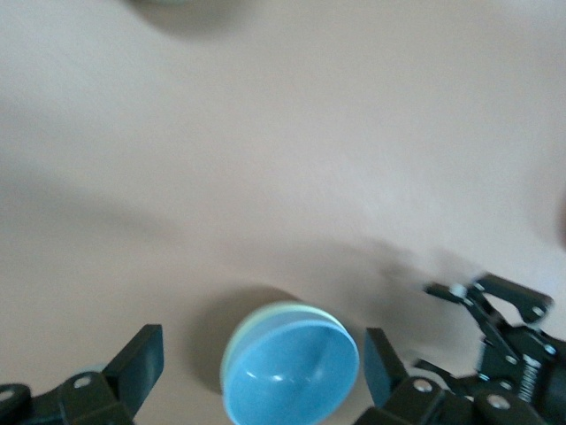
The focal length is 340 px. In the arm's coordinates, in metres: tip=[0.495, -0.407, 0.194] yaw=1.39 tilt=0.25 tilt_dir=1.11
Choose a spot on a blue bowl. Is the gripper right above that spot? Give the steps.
Blue bowl: pixel (293, 376)
Going straight down, the gripper lands at: (230, 248)
Error right in the picture ≈ 0.062 m
Error up in the picture ≈ -0.148 m
Picture right, in the arm's axes = (cos(yaw), sin(yaw)) = (cos(1.39), sin(1.39)) = (0.180, 0.984)
Picture up, in the arm's axes = (-sin(yaw), cos(yaw)) = (-0.984, 0.180)
Move = error right × picture right + error up × picture up = 0.062 × (0.180, 0.984) + (-0.148) × (-0.984, 0.180) = (0.157, 0.034) m
New position = tip + move = (0.495, -0.407) + (0.157, 0.034) = (0.652, -0.373) m
Length of the move = √(0.157² + 0.034²) = 0.161 m
Lined up (within 0.02 m)? 0.161 ≥ 0.02, so no
